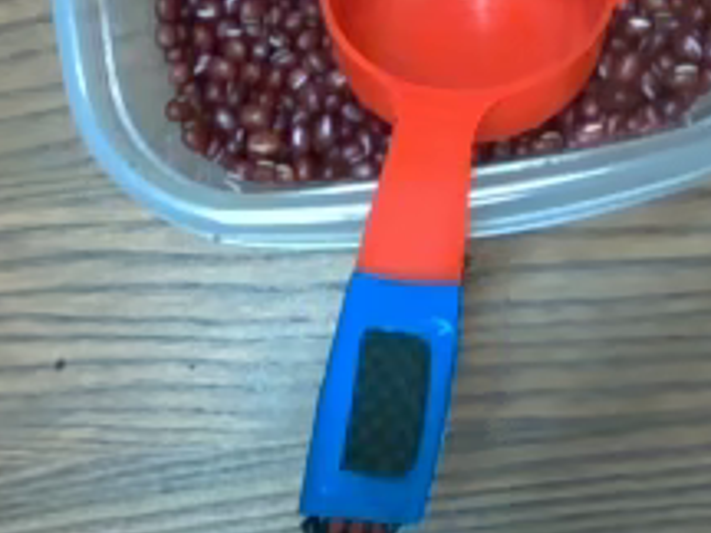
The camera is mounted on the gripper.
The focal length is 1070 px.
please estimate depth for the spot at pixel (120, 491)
About 29.7 centimetres.

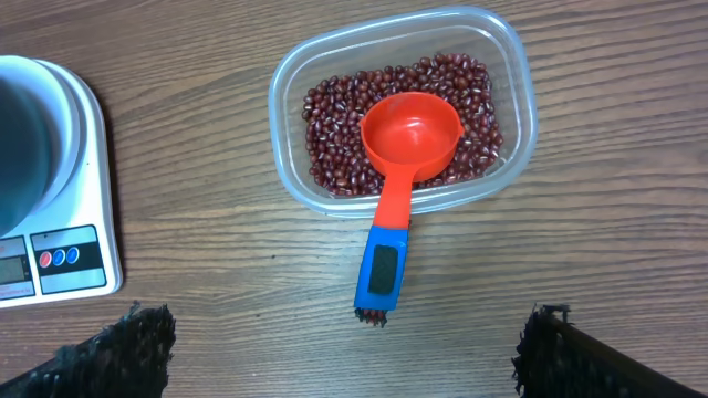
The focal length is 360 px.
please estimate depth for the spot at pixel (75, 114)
About 30.2 centimetres.

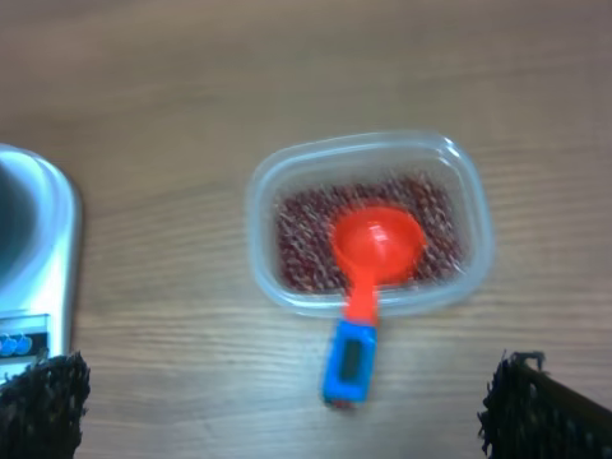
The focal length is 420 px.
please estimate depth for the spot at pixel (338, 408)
About 31.3 centimetres.

